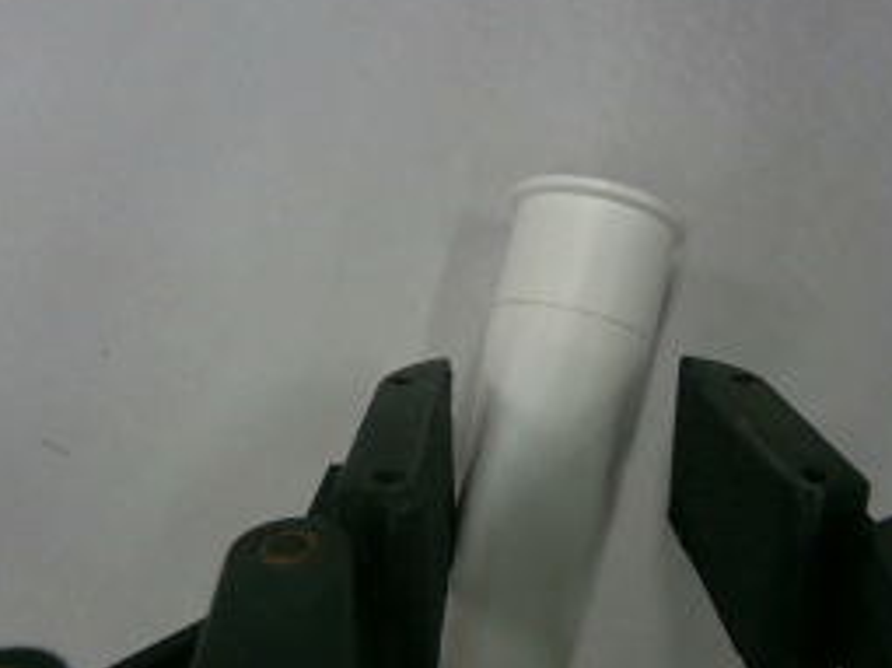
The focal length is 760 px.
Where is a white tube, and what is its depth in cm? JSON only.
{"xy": [578, 306], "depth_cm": 10.3}
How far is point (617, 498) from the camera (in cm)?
12.3
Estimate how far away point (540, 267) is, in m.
0.104
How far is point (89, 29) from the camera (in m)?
0.131
